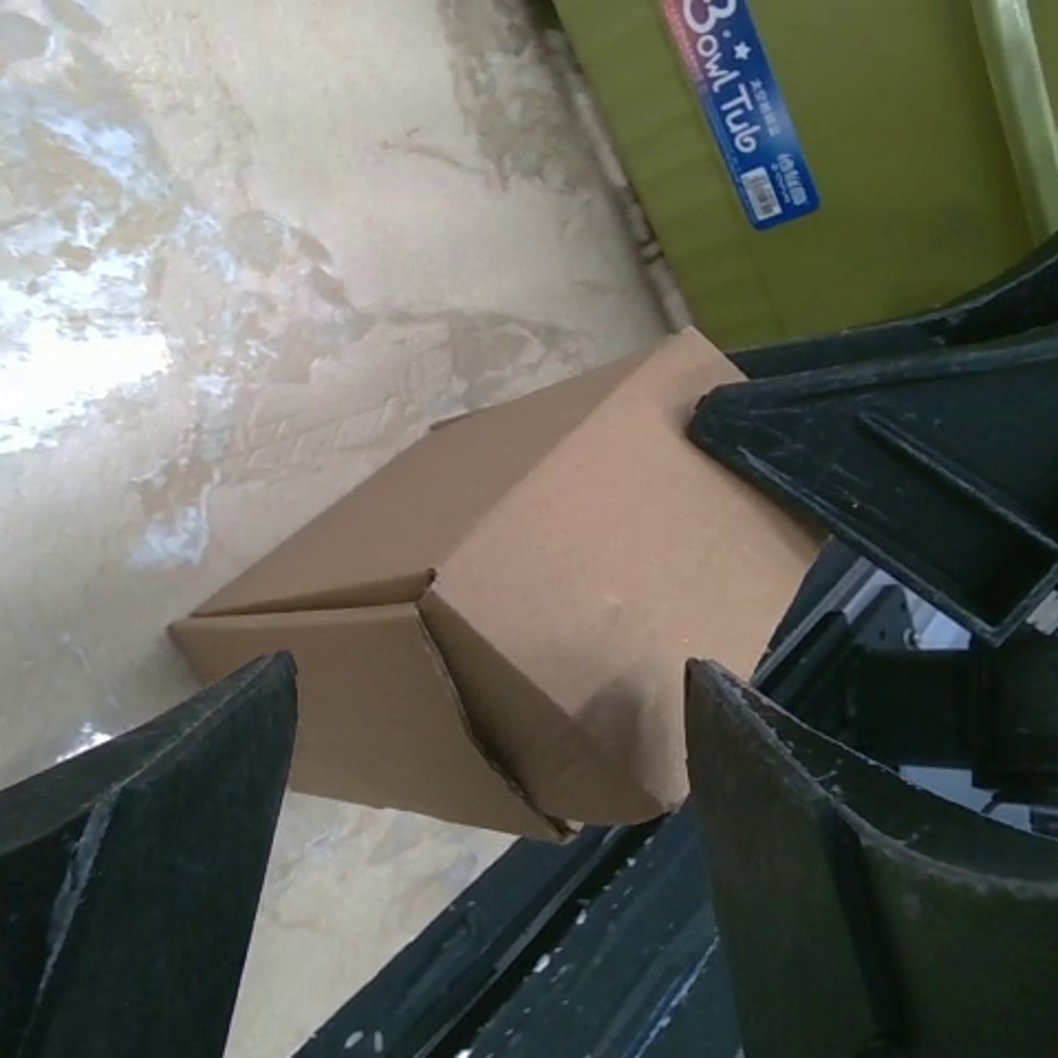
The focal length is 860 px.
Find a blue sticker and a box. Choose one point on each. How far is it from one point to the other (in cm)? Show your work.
Blue sticker: at (776, 192), depth ≈ 31.4 cm
Box: at (492, 616), depth ≈ 14.9 cm
Gap in the image plane ≈ 17.0 cm
Depth gap = 31.4 - 14.9 = 16.5 cm
Straight-line distance = √(gap in the image plane² + depth gap²) = √(17.0² + 16.5²) = 23.7 cm
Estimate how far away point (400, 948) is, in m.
0.259
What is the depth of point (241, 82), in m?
0.247
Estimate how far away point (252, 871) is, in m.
0.124
